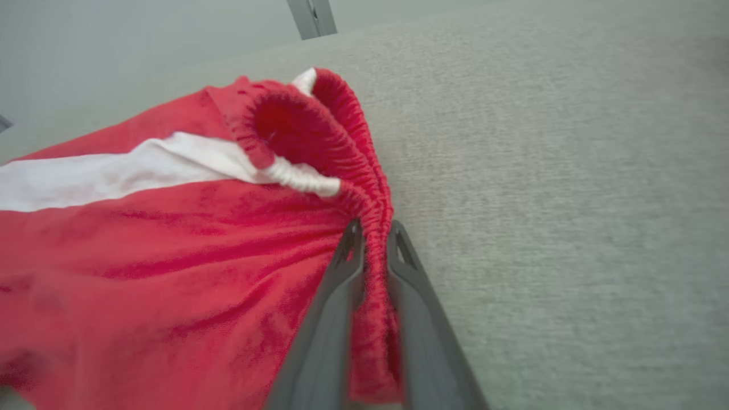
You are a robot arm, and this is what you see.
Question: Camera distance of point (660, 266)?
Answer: 0.088 metres

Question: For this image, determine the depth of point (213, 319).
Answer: 0.102 metres

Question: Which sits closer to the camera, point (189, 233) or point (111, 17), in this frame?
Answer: point (189, 233)

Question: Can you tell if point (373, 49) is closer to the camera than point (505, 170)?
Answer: no

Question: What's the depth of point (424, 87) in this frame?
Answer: 0.170 metres

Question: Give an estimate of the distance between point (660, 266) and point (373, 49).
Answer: 0.217 metres

